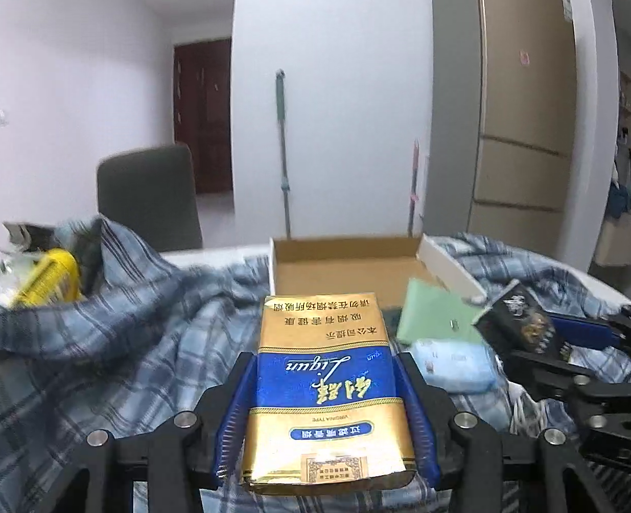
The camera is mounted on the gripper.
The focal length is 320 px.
- Work out how far the open cardboard box at (341, 264) is from the camera's viewpoint. Report lengths in m. A rough figure will do.
= 0.46
- Measure how far the open cardboard box at (341, 264) and the spot at pixel (506, 59) are from each other. Report lengths in m. A rough figure will do.
= 1.04
- For my depth test, please say which of the light blue pack at (453, 362) and the spot at pixel (313, 428) is the farther object.
= light blue pack at (453, 362)
- The light blue pack at (453, 362) is how far from the spot at pixel (332, 159) (m)? A rough figure will do.
= 1.32
